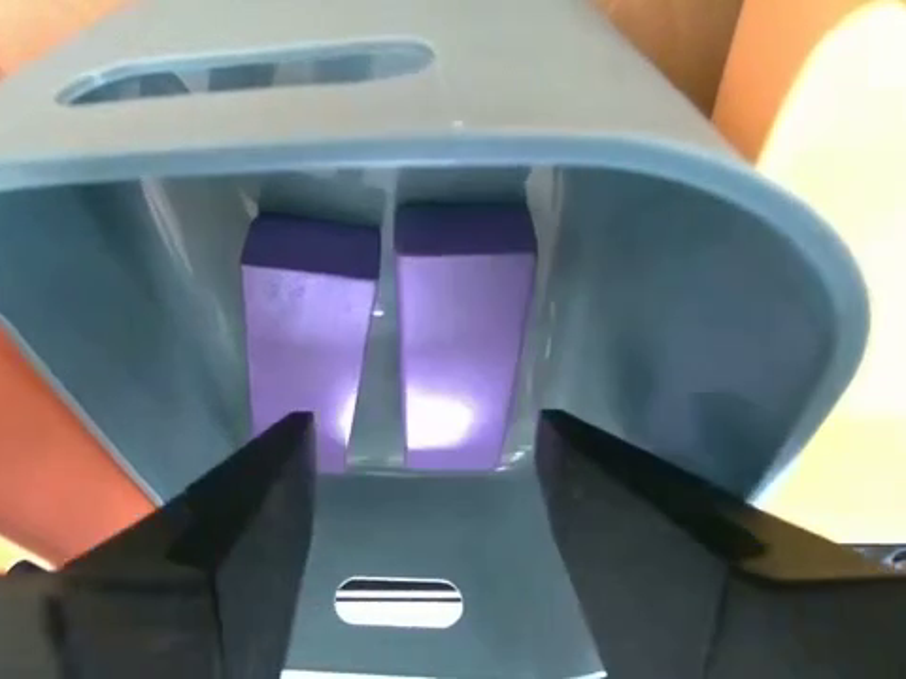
Report fingertip-to-open blue-grey tray @ (x=684, y=283) range. Give it in centimeters. 4.9 centimeters
